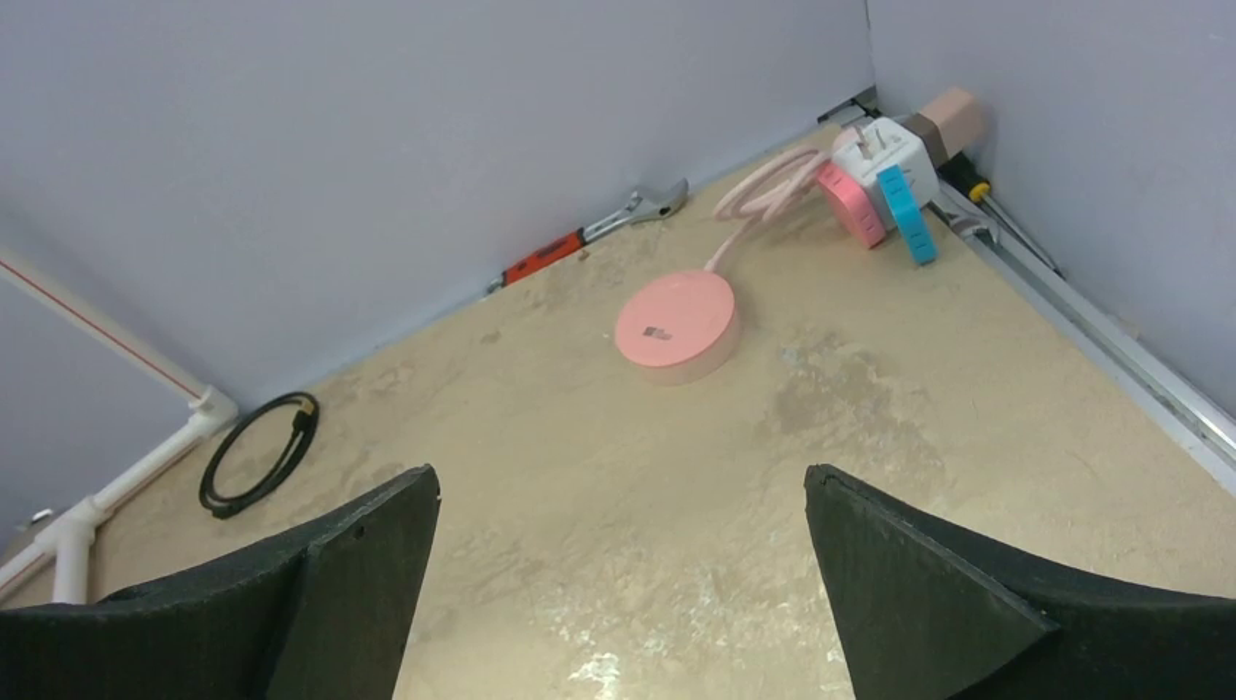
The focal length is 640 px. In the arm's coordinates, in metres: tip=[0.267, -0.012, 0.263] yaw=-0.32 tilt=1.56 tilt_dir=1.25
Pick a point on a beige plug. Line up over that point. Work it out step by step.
Beige plug: at (951, 114)
Spot straight below the gripper: below the image
Offset right in the image: about 0.182 m
Offset up in the image: about 0.365 m
Image right, in the arm's axes = (cos(yaw), sin(yaw)) = (cos(-0.32), sin(-0.32)) = (0.949, -0.315)
Image up, in the arm's axes = (-sin(yaw), cos(yaw)) = (0.315, 0.949)
Move = offset right * image right + offset up * image up = 0.182 * (0.949, -0.315) + 0.365 * (0.315, 0.949) = (0.288, 0.289) m
Target = tip + move = (0.267, -0.012) + (0.288, 0.289) = (0.555, 0.277) m
Length of the move = sqrt(0.288^2 + 0.289^2) = 0.408 m
Lined up before the move (within 0.02 m)? 0.408 >= 0.02, so no
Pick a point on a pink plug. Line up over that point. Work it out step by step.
Pink plug: at (846, 204)
Spot straight below the gripper: below the image
Offset right in the image: about 0.092 m
Offset up in the image: about 0.315 m
Image right, in the arm's axes = (cos(yaw), sin(yaw)) = (cos(-0.32), sin(-0.32)) = (0.949, -0.315)
Image up, in the arm's axes = (-sin(yaw), cos(yaw)) = (0.315, 0.949)
Move = offset right * image right + offset up * image up = 0.092 * (0.949, -0.315) + 0.315 * (0.315, 0.949) = (0.187, 0.270) m
Target = tip + move = (0.267, -0.012) + (0.187, 0.270) = (0.454, 0.258) m
Length of the move = sqrt(0.187^2 + 0.270^2) = 0.328 m
Lined up before the move (within 0.02 m)? 0.328 >= 0.02, so no
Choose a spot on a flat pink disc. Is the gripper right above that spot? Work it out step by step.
Flat pink disc: at (678, 324)
Spot straight below the gripper: below the image
Offset right in the image: about -0.054 m
Offset up in the image: about 0.277 m
Image right, in the arm's axes = (cos(yaw), sin(yaw)) = (cos(-0.32), sin(-0.32)) = (0.949, -0.315)
Image up, in the arm's axes = (-sin(yaw), cos(yaw)) = (0.315, 0.949)
Move = offset right * image right + offset up * image up = -0.054 * (0.949, -0.315) + 0.277 * (0.315, 0.949) = (0.036, 0.280) m
Target = tip + move = (0.267, -0.012) + (0.036, 0.280) = (0.303, 0.268) m
Length of the move = sqrt(0.036^2 + 0.280^2) = 0.282 m
Lined up (within 0.02 m)? 0.282 >= 0.02, so no
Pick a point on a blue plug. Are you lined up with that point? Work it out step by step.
Blue plug: at (911, 219)
Spot straight below the gripper: below the image
Offset right in the image: about 0.128 m
Offset up in the image: about 0.284 m
Image right, in the arm's axes = (cos(yaw), sin(yaw)) = (cos(-0.32), sin(-0.32)) = (0.949, -0.315)
Image up, in the arm's axes = (-sin(yaw), cos(yaw)) = (0.315, 0.949)
Move = offset right * image right + offset up * image up = 0.128 * (0.949, -0.315) + 0.284 * (0.315, 0.949) = (0.211, 0.229) m
Target = tip + move = (0.267, -0.012) + (0.211, 0.229) = (0.478, 0.217) m
Length of the move = sqrt(0.211^2 + 0.229^2) = 0.311 m
Lined up (within 0.02 m)? 0.311 >= 0.02, so no
